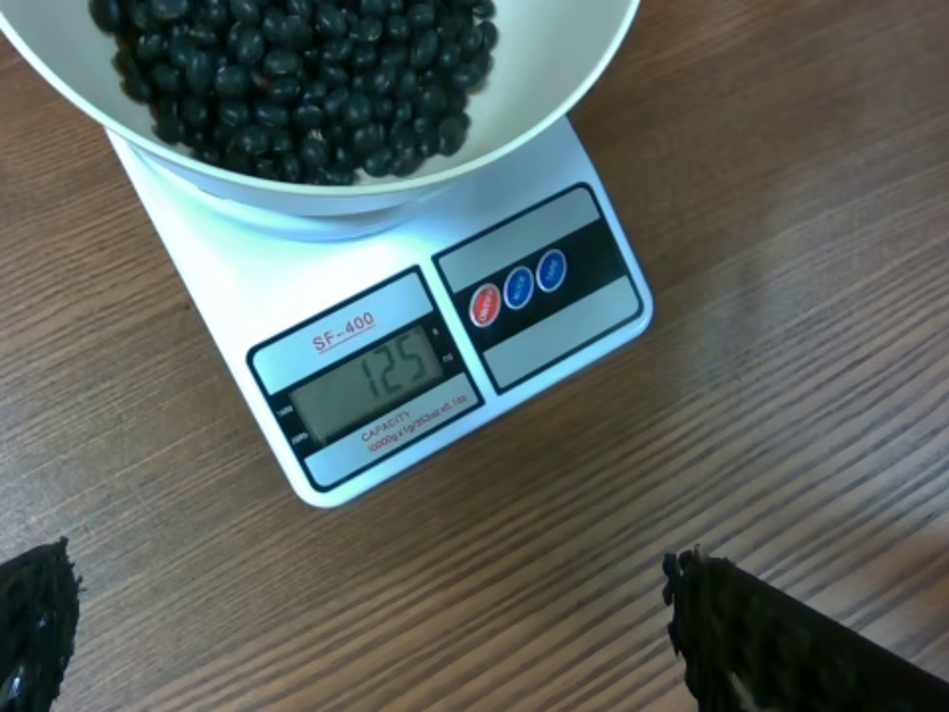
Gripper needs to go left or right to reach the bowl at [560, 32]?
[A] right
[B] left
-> [A] right
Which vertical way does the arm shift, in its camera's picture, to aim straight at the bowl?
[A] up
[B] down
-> [A] up
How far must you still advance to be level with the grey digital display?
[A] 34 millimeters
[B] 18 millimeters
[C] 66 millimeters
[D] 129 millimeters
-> [D] 129 millimeters
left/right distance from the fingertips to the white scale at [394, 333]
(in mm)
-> right: 2 millimeters
